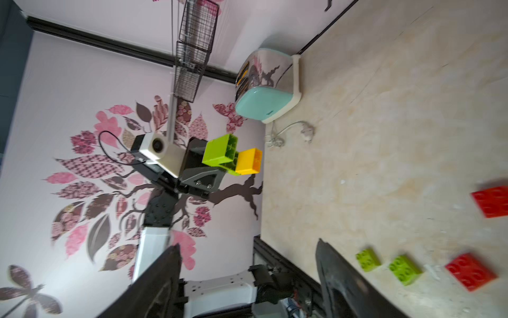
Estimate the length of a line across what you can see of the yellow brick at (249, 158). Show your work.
Actual size: about 3.5 cm
Edges: (247, 174), (251, 149)
Size in pixels = sqrt((251 - 247)^2 + (174 - 149)^2) = 25 px
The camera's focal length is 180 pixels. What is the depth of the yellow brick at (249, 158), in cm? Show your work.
Depth = focal length * actual size / size in pixels = 180 * 3.5 / 25 = 25.2 cm
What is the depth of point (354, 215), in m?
0.416
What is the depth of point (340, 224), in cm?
44.7
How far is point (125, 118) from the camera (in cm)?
73.6
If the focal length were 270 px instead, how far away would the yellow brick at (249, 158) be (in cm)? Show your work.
Depth = focal length * actual size / size in pixels = 270 * 3.5 / 25 = 37.8 cm
